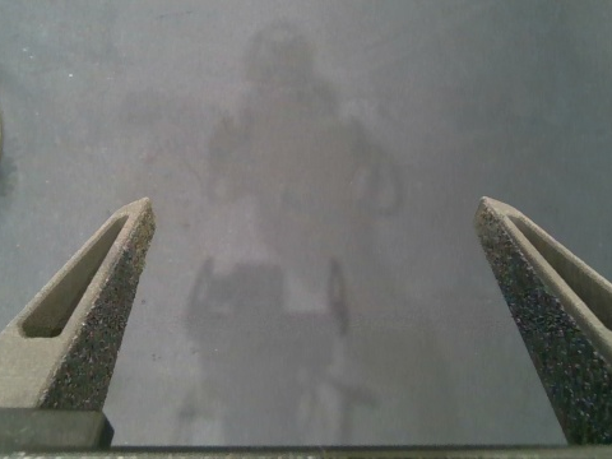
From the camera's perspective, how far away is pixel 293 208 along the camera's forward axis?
0.350 metres

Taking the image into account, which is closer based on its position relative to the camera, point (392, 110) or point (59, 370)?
point (59, 370)

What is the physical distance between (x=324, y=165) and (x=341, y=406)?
0.665 feet

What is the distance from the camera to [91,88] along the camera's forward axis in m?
0.330

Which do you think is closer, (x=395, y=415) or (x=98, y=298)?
(x=98, y=298)

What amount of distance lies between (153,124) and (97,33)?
90 millimetres

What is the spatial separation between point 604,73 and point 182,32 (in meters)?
0.385

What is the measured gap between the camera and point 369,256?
1.174 ft

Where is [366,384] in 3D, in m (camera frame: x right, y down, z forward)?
(0.050, 0.130, 0.351)

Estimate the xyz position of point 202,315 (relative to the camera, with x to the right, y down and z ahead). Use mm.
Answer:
(-86, 71, 334)

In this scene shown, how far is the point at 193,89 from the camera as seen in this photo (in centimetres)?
34.2

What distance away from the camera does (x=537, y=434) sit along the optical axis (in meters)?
0.371

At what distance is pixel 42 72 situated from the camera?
0.325 metres

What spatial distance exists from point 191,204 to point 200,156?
0.136 ft

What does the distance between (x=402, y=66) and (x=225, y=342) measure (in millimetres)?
283

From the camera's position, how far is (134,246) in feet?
0.354

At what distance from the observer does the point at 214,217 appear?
0.340 meters

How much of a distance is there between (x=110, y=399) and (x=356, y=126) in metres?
0.304

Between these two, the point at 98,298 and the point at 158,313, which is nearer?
the point at 98,298

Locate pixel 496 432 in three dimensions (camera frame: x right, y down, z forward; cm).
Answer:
(16.2, 17.5, 36.5)

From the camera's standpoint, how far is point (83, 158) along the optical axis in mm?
326
